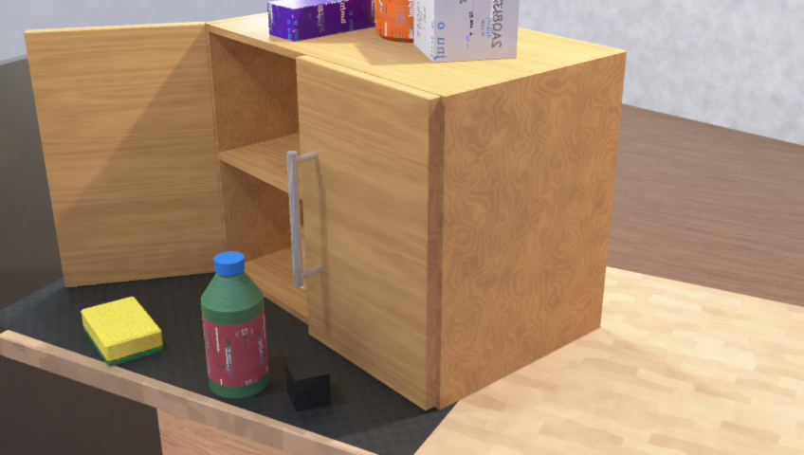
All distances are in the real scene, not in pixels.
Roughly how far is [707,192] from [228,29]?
2.665m

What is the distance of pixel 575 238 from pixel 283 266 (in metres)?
0.411

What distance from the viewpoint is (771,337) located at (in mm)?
1100

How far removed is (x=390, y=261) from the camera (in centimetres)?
93.9

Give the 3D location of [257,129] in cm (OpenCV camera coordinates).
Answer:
(-18.5, -12.5, 121.1)

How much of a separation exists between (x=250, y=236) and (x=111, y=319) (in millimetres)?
237

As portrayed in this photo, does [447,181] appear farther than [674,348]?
No

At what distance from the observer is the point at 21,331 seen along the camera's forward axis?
1.115m

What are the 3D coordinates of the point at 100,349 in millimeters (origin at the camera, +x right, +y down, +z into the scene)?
(-338, 136, 1059)

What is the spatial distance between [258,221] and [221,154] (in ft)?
0.385

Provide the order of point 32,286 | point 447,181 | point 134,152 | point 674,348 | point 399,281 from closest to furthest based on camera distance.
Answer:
point 447,181 < point 399,281 < point 674,348 < point 134,152 < point 32,286

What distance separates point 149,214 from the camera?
1.198 meters

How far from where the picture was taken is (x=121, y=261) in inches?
47.80

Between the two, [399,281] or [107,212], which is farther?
[107,212]

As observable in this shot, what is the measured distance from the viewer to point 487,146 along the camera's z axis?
2.923 feet

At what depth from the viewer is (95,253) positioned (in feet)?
3.944

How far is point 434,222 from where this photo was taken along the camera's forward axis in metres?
0.883
